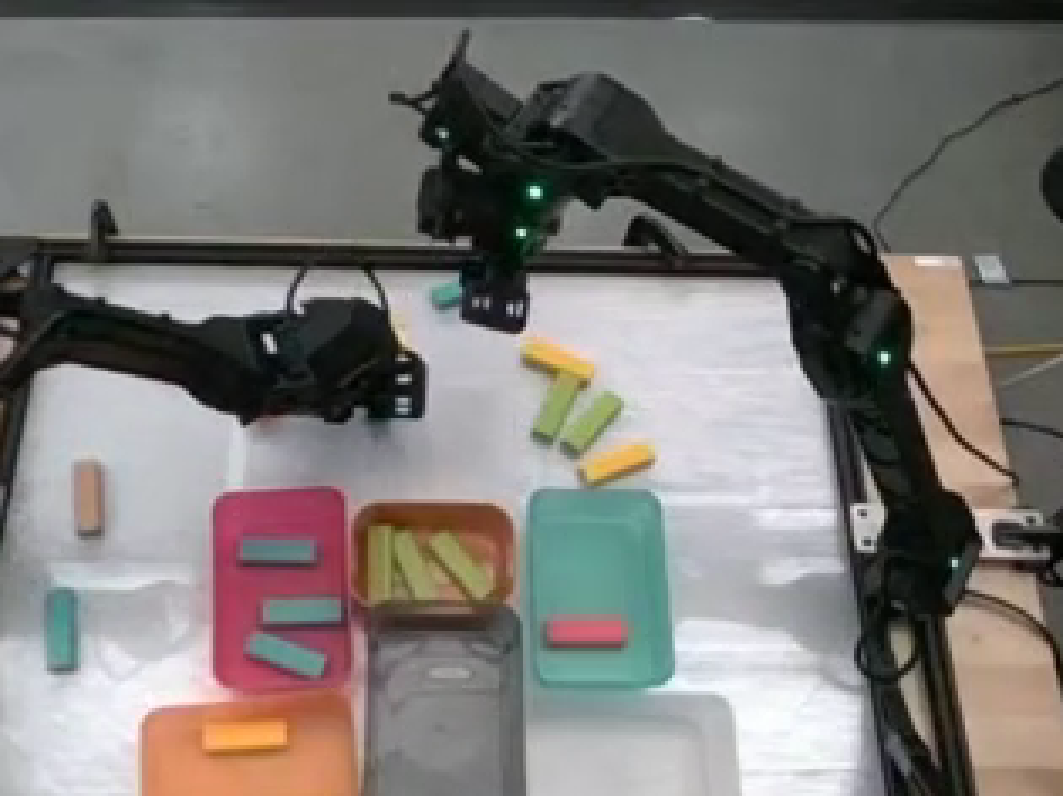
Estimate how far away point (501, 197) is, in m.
0.860
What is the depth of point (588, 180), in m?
0.770
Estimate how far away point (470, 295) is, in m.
0.891
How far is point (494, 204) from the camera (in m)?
0.867
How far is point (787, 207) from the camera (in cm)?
73.8
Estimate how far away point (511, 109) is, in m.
0.800
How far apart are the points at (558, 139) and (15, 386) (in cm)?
41.5
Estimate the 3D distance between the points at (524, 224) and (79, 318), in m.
0.352
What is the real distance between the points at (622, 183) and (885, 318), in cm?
21.2
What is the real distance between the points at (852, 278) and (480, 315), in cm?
28.4
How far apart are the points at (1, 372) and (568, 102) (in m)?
0.432
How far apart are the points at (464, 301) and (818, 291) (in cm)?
28.2
